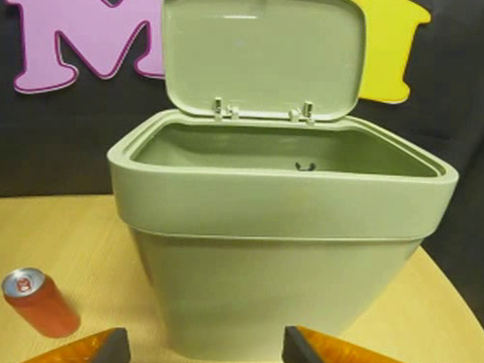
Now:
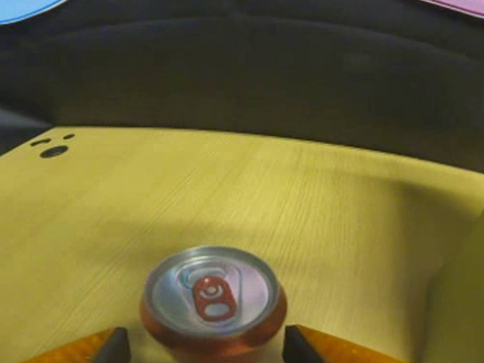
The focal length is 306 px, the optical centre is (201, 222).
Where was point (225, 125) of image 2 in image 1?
[65, 188]
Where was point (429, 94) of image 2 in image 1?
hidden
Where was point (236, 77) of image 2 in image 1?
[63, 156]
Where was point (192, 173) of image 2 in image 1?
[42, 229]
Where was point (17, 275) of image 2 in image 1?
out of view
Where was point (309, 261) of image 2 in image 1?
[108, 275]
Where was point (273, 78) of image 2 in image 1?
[86, 153]
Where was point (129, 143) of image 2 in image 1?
[1, 210]
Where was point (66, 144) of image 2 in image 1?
out of view
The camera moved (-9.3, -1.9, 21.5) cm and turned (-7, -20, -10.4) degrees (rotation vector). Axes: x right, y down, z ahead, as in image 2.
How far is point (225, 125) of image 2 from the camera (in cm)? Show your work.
In image 1: (65, 188)
Lens distortion: too large to triangulate
Depth: about 52.5 cm
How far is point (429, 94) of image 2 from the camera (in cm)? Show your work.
In image 1: hidden, so can't triangulate
Depth: about 30.1 cm
